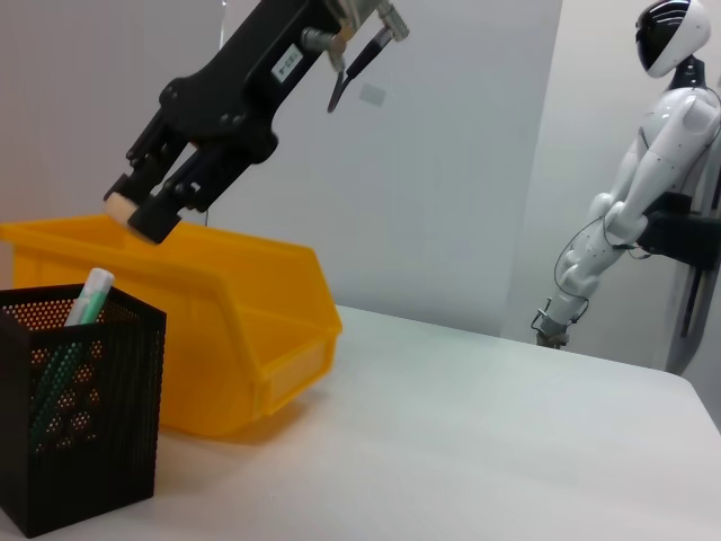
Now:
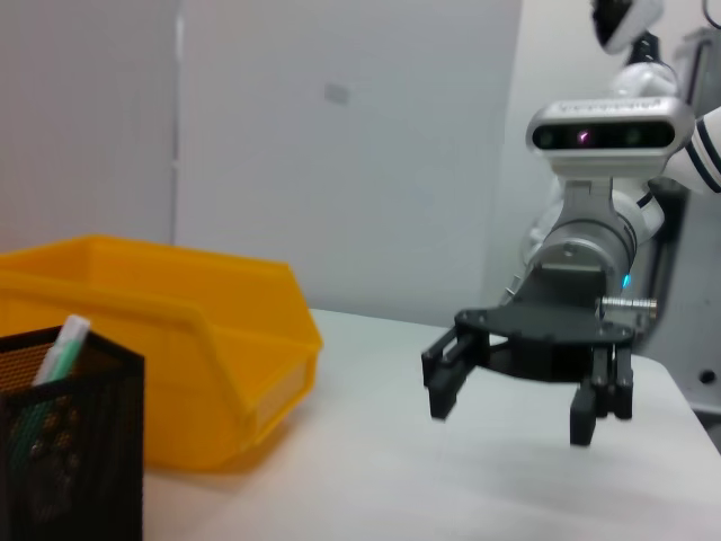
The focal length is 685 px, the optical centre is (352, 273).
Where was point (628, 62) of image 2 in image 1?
[671, 86]
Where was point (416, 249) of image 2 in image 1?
[443, 251]
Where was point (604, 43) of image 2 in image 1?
[648, 66]
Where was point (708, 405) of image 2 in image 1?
out of view
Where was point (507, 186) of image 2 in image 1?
[543, 207]
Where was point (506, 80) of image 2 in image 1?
[542, 87]
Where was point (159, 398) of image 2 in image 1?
[179, 364]
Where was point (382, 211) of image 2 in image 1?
[411, 211]
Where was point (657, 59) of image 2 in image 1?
[701, 83]
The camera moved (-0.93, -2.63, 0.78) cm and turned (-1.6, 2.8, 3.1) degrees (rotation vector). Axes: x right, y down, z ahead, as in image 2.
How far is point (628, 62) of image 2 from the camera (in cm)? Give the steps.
In image 1: (671, 86)
Lens distortion: small
Corrected for the turn = (671, 86) rotated by (1.6, -2.8, -3.1) degrees = (623, 53)
Disparity in y = 53 - 62 = -9 px, too small to triangulate
Depth by eye ≈ 193.5 cm
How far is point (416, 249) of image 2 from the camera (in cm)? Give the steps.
In image 1: (443, 251)
Lens distortion: small
Corrected for the turn = (443, 251) rotated by (1.6, -2.8, -3.1) degrees = (407, 228)
Disparity in y = 228 - 249 = -21 px
Pixels from centre = 228 - 273 = -45 px
Depth = (focal length · move down - pixels from centre · move ahead) / disparity = (685 · (-2.63) - (-45) · 0.78) / (-21) = (-1801.55 - (-35.1)) / (-21) = -1766.45 / (-21) = 84.1 cm
